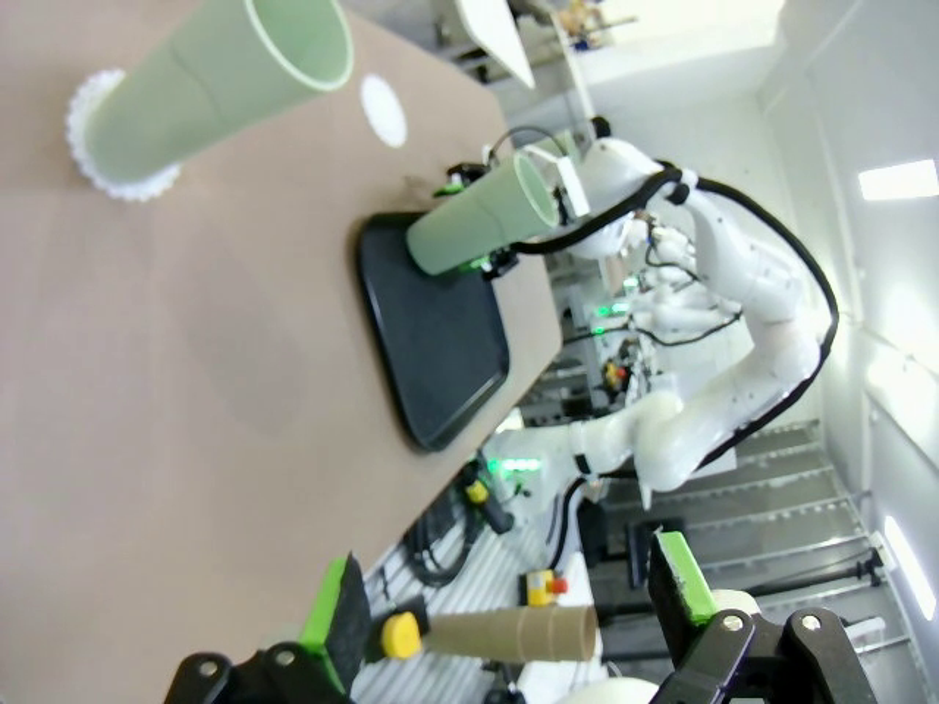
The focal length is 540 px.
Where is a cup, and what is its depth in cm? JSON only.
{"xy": [506, 209], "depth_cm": 54.2}
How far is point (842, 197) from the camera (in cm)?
317.6
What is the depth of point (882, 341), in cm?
305.8
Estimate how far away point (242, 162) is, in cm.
38.2
